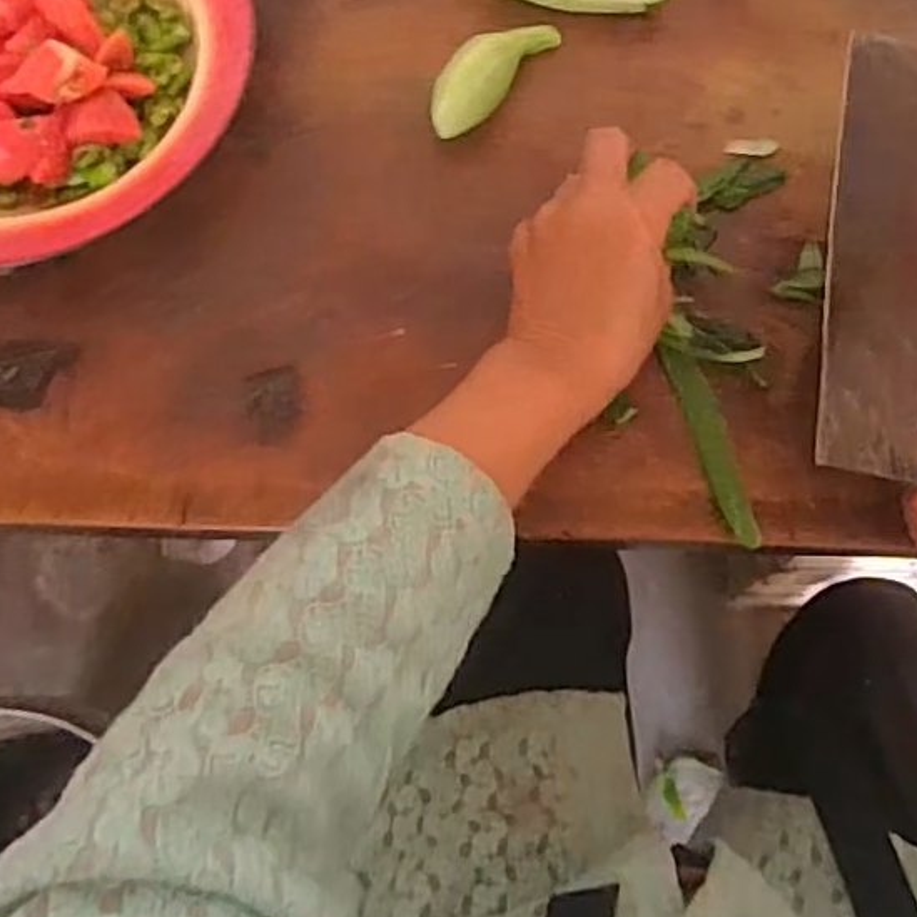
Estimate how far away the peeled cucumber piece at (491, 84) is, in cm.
51.6
